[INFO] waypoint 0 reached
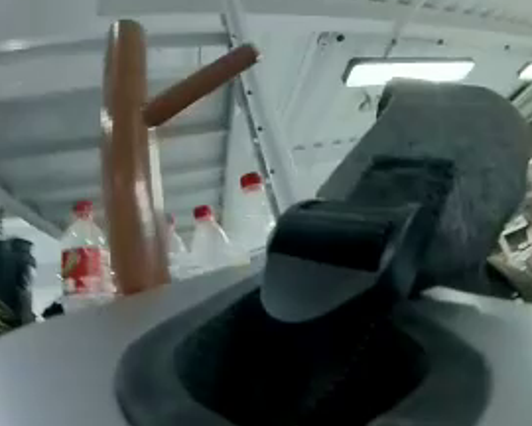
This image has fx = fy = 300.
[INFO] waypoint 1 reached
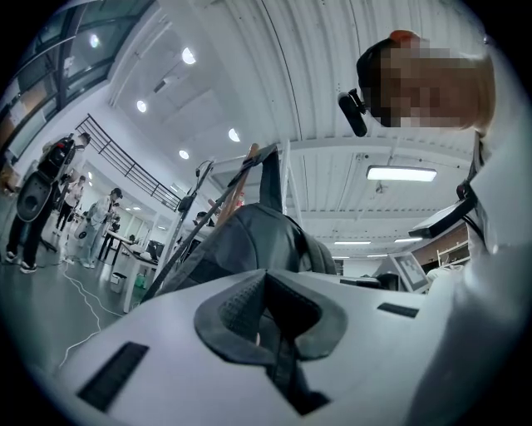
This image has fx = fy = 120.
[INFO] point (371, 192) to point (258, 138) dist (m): 2.35
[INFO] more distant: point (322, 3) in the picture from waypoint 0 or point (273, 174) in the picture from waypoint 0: point (322, 3) in the picture from waypoint 0
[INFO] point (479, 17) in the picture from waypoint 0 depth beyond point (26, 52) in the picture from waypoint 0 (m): 1.35
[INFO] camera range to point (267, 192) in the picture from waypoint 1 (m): 0.36
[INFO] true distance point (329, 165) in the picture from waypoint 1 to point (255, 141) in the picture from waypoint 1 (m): 1.19
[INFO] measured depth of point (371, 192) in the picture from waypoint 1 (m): 2.04
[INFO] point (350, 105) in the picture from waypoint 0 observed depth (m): 2.63
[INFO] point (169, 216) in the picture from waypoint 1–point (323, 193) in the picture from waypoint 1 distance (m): 6.04
